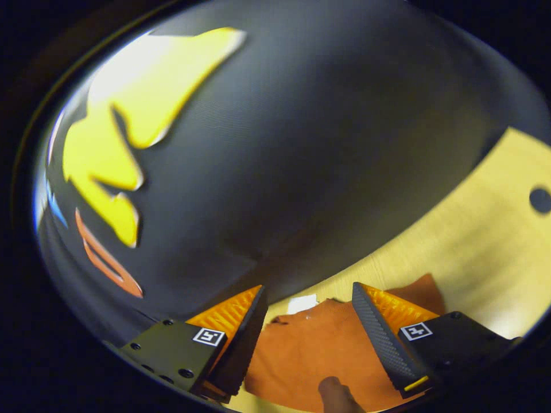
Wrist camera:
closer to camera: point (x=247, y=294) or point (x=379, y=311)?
point (x=379, y=311)
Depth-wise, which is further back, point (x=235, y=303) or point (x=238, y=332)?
point (x=235, y=303)
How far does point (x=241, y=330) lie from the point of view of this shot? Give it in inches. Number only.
3.0
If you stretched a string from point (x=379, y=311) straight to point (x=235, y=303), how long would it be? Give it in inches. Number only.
3.7
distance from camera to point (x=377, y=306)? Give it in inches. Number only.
3.4
